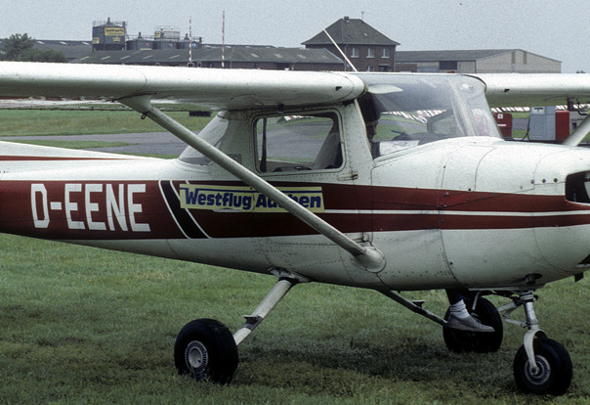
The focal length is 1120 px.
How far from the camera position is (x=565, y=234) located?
7.76m

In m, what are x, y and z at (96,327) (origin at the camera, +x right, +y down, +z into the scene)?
(-1.90, 1.19, 10.69)

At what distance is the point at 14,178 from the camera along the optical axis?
10601 millimetres

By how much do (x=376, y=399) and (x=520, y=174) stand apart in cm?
186

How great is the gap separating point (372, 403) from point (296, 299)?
431cm

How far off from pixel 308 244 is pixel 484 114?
68.1 inches

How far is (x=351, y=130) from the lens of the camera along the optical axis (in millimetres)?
8788

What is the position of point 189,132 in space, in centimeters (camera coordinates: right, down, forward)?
(-78, -52, 828)

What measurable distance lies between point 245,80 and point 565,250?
257cm

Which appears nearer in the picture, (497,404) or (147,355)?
(497,404)

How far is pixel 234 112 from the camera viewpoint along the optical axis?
929 cm

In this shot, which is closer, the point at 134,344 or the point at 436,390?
the point at 436,390

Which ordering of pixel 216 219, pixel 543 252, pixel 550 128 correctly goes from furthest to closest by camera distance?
pixel 550 128 > pixel 216 219 > pixel 543 252

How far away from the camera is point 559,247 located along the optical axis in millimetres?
7805

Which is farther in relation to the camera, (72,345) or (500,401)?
(72,345)

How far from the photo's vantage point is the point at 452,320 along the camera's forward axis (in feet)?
32.0

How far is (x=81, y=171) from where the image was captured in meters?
10.2

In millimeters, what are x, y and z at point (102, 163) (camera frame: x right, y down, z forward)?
(-1811, -358, 10389)

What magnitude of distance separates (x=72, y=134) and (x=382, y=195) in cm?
3567

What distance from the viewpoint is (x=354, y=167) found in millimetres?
8709

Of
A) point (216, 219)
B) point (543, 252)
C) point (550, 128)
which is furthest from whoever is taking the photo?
point (550, 128)

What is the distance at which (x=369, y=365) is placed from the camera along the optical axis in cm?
938

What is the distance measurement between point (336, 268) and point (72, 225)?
2.69 m
